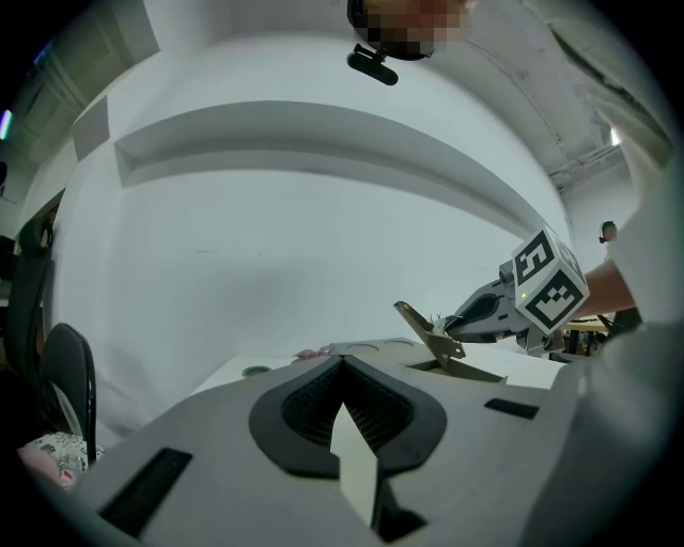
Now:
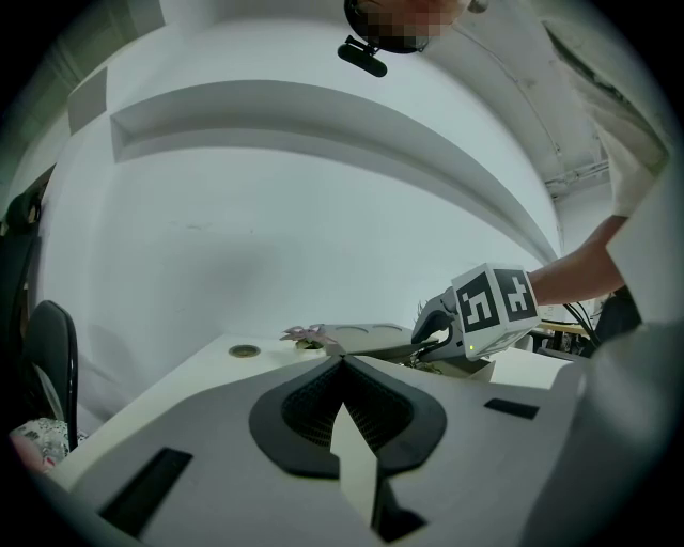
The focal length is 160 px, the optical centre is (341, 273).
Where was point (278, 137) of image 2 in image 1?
[280, 158]
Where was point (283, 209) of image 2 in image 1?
[289, 231]
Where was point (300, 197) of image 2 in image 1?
[305, 217]
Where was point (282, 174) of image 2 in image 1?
[286, 196]
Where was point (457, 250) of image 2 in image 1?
[467, 258]
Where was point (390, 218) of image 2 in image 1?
[396, 232]
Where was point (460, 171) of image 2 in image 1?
[463, 176]
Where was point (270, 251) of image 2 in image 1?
[279, 273]
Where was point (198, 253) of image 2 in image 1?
[208, 277]
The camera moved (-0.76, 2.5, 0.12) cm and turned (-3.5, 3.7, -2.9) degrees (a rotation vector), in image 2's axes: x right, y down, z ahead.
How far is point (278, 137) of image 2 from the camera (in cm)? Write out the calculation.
Match in image 1: (280, 158)
Lens distortion: too large to triangulate
Depth ≈ 43.1 cm
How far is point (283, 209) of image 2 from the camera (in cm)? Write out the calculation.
Match in image 1: (289, 231)
Lens distortion: small
Corrected for the turn = (289, 231) rotated by (3.5, -3.7, 2.9) degrees = (279, 216)
Disparity in y = 216 - 209 = 7 px, too small to triangulate
Depth ≈ 43.4 cm
